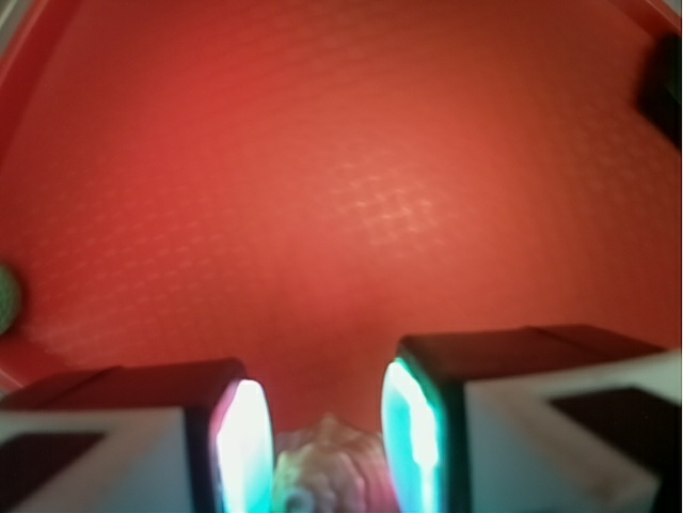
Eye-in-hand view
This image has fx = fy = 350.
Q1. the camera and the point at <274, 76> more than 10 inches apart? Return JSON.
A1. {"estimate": false}

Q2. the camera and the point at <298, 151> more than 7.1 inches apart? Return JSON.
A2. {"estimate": false}

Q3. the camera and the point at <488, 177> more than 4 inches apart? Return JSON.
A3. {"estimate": true}

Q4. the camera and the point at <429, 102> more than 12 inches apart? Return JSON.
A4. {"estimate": false}

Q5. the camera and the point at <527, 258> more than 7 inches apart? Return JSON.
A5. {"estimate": false}

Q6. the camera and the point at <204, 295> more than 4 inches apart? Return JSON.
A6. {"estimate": true}

